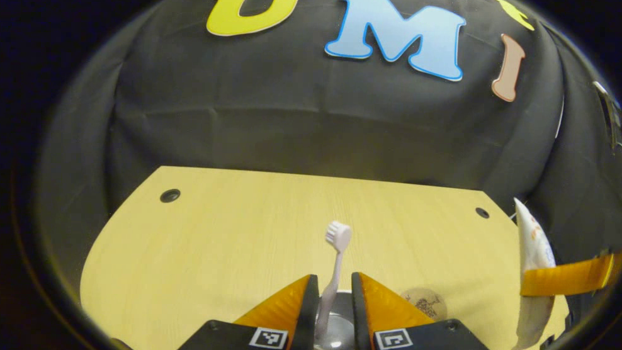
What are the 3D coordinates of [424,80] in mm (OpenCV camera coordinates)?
(326, -337, 476)

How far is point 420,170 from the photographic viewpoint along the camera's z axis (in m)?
0.606

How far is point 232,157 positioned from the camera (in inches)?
24.04

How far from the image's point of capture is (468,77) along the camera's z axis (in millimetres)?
415

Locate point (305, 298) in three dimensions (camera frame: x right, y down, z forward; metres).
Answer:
(-0.006, 0.084, 0.100)

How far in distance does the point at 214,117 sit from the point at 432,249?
71.7 centimetres

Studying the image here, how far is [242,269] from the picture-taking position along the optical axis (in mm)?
289

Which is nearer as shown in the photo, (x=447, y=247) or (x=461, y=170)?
(x=447, y=247)

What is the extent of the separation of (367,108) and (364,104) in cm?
1.9

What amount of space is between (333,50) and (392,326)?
2.092 feet

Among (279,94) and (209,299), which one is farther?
(279,94)

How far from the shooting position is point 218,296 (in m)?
0.232

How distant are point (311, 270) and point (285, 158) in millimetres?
395

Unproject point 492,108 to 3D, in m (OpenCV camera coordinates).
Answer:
(0.622, -0.294, 0.455)

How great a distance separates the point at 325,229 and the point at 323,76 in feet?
1.508

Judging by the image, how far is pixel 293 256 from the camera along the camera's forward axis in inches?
12.83

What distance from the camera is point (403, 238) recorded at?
0.379 metres

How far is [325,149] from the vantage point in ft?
1.949

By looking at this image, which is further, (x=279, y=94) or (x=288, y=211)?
(x=279, y=94)

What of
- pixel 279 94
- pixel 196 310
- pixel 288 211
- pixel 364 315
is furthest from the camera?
pixel 279 94

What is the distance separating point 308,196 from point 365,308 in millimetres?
425

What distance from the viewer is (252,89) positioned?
530 mm

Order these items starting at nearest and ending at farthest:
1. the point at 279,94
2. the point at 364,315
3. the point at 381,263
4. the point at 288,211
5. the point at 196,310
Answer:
the point at 364,315, the point at 196,310, the point at 381,263, the point at 288,211, the point at 279,94
